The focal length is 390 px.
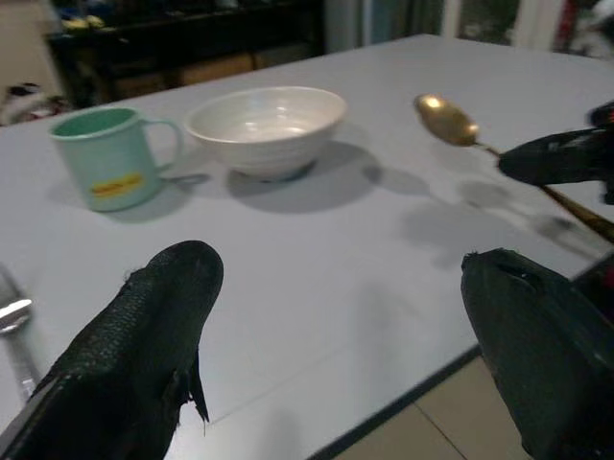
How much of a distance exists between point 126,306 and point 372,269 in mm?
227

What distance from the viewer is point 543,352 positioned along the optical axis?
2.69 inches

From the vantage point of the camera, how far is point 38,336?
249 mm

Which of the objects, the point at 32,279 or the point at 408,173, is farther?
the point at 408,173

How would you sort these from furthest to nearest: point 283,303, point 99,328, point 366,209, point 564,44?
point 564,44 → point 366,209 → point 283,303 → point 99,328

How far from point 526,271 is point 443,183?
0.305m

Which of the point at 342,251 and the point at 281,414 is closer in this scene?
the point at 281,414

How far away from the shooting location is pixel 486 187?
354mm

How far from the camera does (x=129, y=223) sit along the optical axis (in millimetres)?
348

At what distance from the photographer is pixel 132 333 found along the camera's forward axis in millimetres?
62

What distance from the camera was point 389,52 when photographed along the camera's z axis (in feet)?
2.761

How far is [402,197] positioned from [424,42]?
0.673m

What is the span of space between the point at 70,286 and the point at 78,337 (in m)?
0.265

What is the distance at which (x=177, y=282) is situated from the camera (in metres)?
0.075

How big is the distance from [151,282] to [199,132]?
0.335 meters

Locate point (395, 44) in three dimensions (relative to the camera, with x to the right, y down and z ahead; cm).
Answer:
(19.8, -43.1, 88.1)

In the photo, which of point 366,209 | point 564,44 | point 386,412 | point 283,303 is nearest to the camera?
point 386,412

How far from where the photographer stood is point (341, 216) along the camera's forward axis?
13.24 inches

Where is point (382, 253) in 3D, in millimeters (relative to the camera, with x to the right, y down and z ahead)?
(55, 15, 293)

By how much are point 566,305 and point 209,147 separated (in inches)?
12.52

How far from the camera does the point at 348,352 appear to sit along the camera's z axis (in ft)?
0.745

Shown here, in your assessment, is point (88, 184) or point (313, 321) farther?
point (88, 184)

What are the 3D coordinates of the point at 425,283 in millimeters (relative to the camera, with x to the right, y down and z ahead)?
(79, 34, 265)
